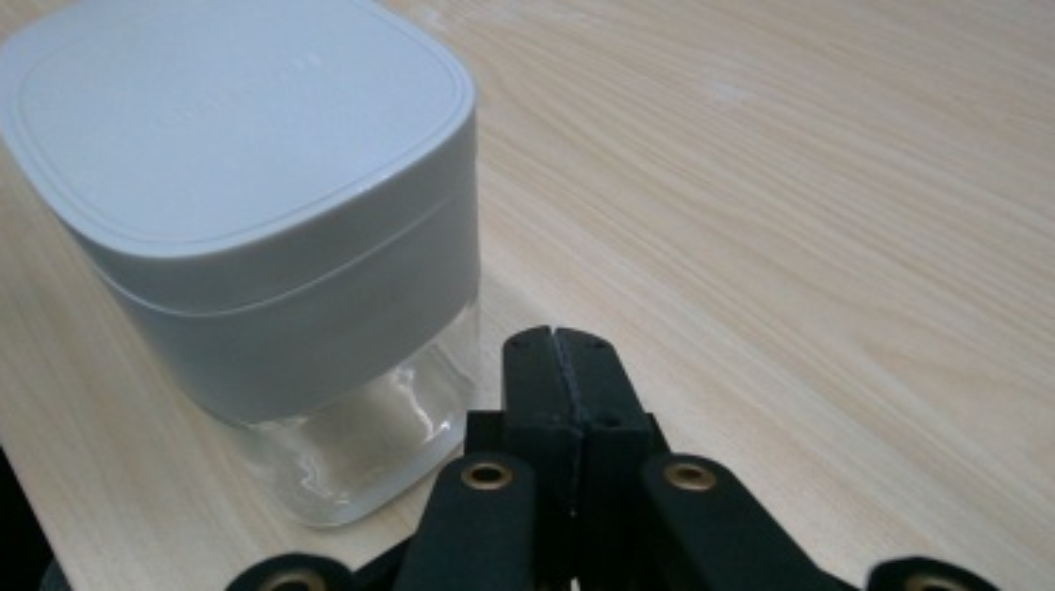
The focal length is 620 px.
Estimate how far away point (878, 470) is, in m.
0.193
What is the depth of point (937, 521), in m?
0.183
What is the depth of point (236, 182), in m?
0.094
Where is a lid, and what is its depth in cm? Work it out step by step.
Pixel: (210, 120)
Opposite edges: (15, 155), (436, 155)
Size in the image = 436 - 15 = 421 px
True size ≈ 6.7 cm
Distance from the camera = focal length * true size / size in the image = 620 * 6.7 / 421 = 9.9 cm
